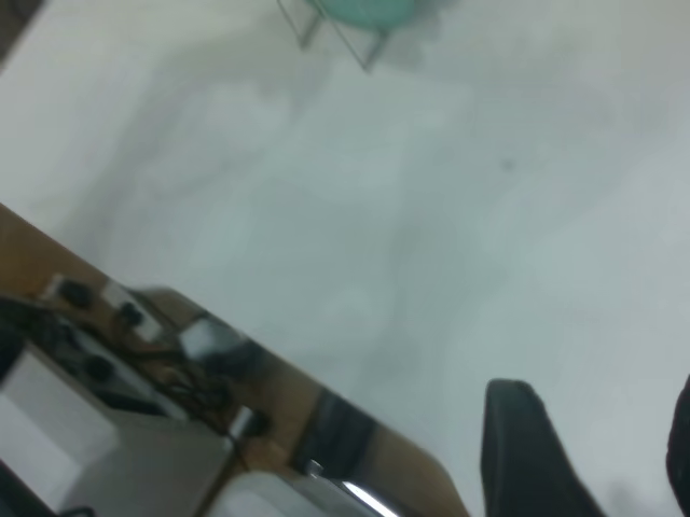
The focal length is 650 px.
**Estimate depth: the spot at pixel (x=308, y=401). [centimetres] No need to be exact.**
167 cm

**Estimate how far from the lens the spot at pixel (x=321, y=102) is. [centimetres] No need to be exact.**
67 cm

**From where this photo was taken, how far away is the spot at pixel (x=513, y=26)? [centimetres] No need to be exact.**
61 cm

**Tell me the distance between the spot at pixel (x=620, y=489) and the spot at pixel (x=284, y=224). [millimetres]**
367 mm

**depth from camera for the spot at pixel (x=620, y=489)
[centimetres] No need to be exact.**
46 cm

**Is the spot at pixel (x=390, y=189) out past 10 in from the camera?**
Yes

